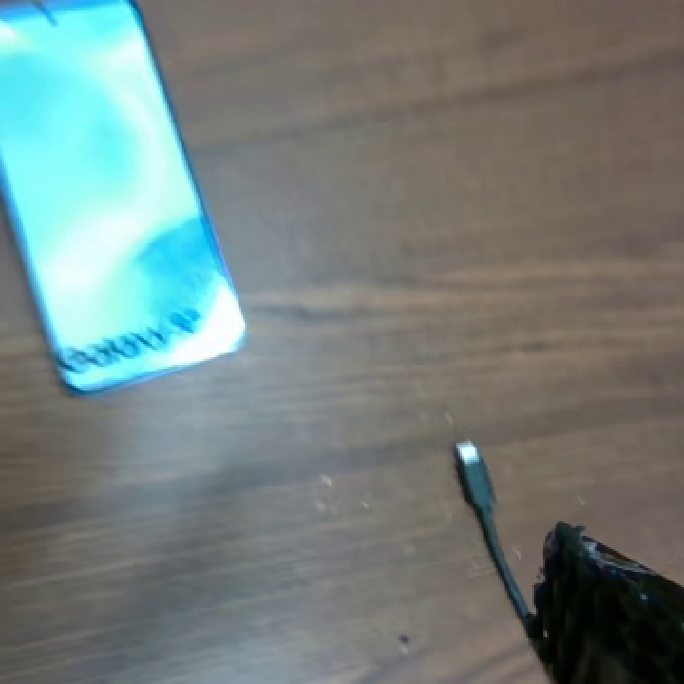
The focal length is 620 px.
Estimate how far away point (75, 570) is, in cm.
23.8
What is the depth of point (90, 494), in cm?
24.2
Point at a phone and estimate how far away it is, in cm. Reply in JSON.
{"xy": [92, 168], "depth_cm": 24.6}
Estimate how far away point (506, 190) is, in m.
0.302
